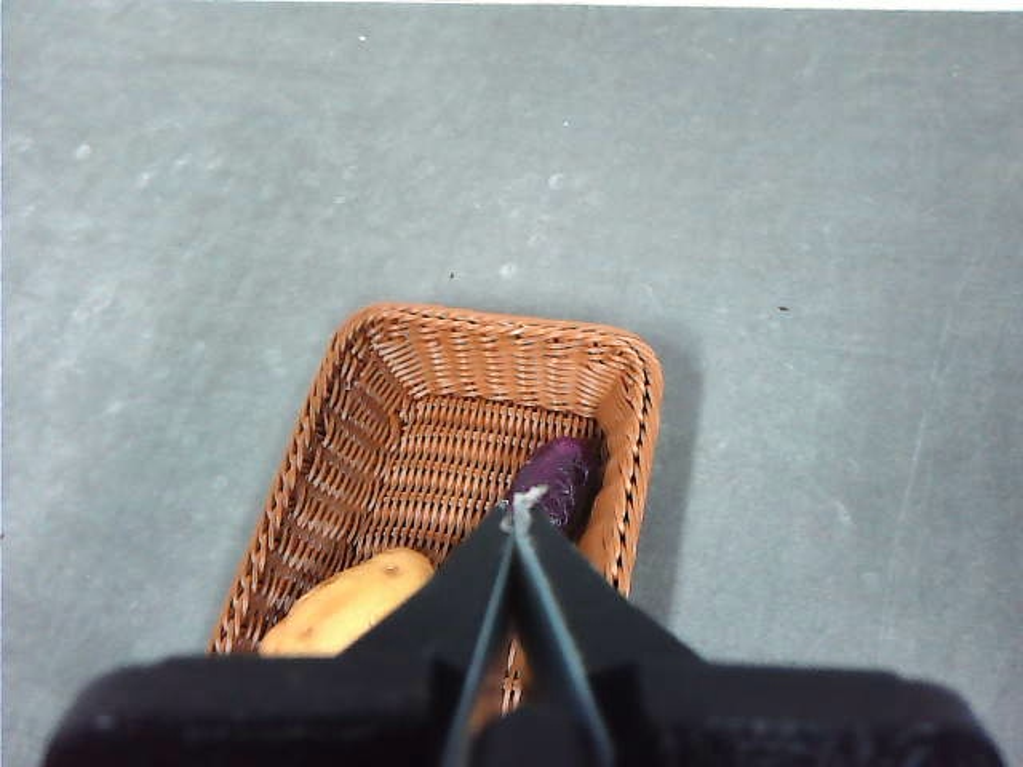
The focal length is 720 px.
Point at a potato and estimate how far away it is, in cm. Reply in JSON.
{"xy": [346, 604], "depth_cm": 34.7}
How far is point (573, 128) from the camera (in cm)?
55.7
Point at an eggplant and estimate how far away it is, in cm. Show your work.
Position in the image: (553, 475)
Endpoints: (529, 460), (594, 493)
Size in the image = √((594 - 529)² + (493 - 460)²) = 73 px
Actual size ≈ 4.0 cm
Distance from the camera = focal length × actual size / size in the image = 720 × 4.0 / 73 = 39.5 cm
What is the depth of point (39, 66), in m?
0.689
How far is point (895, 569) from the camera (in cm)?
38.4
